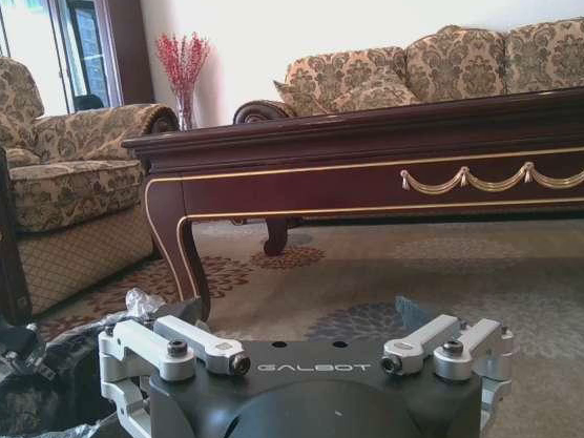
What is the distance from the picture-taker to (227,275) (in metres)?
1.491

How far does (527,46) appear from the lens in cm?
222.3

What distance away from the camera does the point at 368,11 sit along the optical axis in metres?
2.665

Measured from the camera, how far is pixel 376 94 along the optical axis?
2289 millimetres

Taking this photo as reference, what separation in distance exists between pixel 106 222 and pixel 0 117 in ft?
2.218

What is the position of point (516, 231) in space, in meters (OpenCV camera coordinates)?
(0.914, 0.051, 1.696)

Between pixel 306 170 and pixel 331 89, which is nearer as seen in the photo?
pixel 306 170

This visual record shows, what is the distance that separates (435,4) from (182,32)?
1778mm

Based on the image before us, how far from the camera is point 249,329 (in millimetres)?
1058

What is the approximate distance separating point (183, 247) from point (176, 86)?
2.239 meters

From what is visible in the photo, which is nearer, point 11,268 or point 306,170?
point 306,170

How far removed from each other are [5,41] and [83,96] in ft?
2.415

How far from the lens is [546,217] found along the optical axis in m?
1.810

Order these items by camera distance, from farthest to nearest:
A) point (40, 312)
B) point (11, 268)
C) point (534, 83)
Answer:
point (534, 83) → point (40, 312) → point (11, 268)

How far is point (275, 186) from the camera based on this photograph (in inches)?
35.29

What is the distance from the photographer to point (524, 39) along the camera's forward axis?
2237mm

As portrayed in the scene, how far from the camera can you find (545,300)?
1.058 metres

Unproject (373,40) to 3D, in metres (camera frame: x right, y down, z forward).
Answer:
(0.536, -1.180, 2.697)

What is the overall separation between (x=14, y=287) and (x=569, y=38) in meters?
2.694

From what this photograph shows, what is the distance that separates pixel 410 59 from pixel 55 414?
2490 mm

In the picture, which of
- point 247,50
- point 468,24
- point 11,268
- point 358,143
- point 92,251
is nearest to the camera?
point 358,143

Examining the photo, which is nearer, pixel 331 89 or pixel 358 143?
pixel 358 143

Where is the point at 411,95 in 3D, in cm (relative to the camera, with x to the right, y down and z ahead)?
(66.8, -69.7, 230.9)
